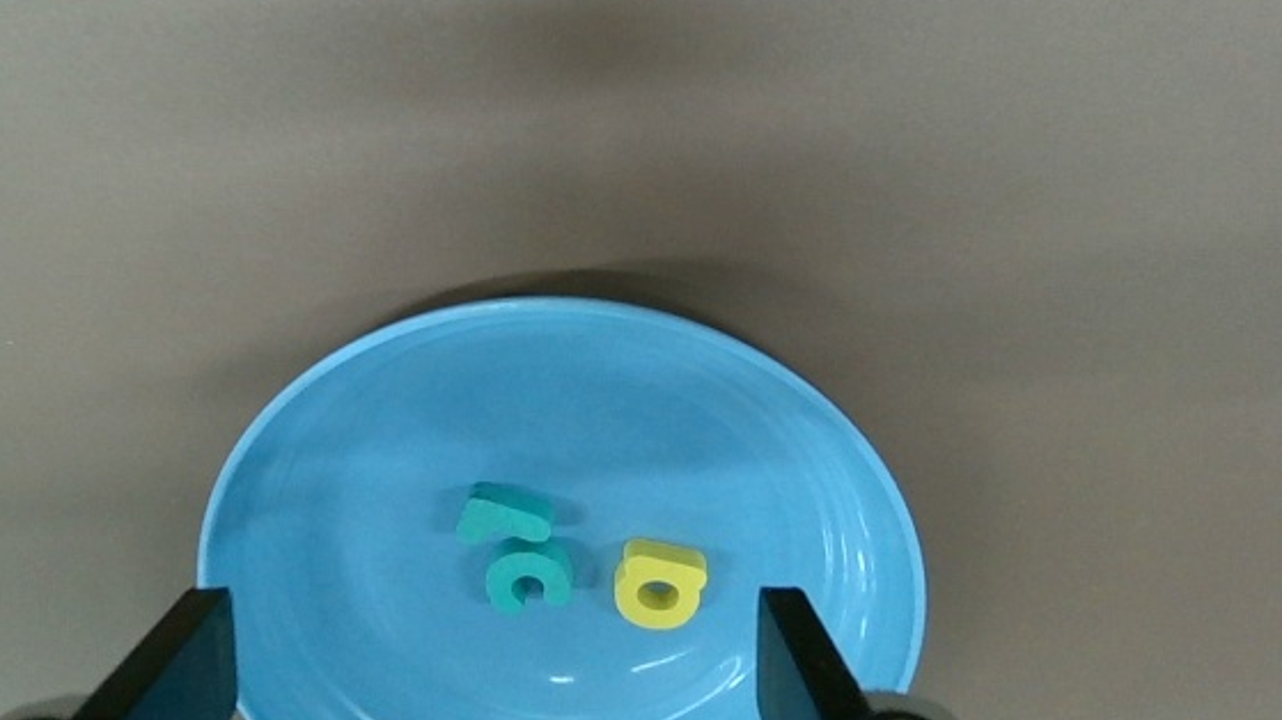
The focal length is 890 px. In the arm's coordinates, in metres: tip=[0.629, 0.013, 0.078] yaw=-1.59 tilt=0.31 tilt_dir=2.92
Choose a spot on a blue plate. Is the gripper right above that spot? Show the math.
Blue plate: at (393, 686)
Where the gripper would land: (534, 392)
Error right in the picture ≈ -0.047 m
Error up in the picture ≈ -0.103 m
Picture right, in the arm's axes = (cos(yaw), sin(yaw)) = (cos(-1.59), sin(-1.59)) = (-0.019, -1.000)
Picture up, in the arm's axes = (-sin(yaw), cos(yaw)) = (1.000, -0.019)
Move = error right · picture right + error up · picture up = -0.047 · (-0.019, -1.000) + (-0.103) · (1.000, -0.019) = (-0.102, 0.049) m
Goal = tip + move = (0.629, 0.013) + (-0.102, 0.049) = (0.527, 0.062) m
Distance to move = √((-0.102)² + 0.049²) = 0.113 m
Lined up (within 0.02 m)? 0.113 ≥ 0.02, so no
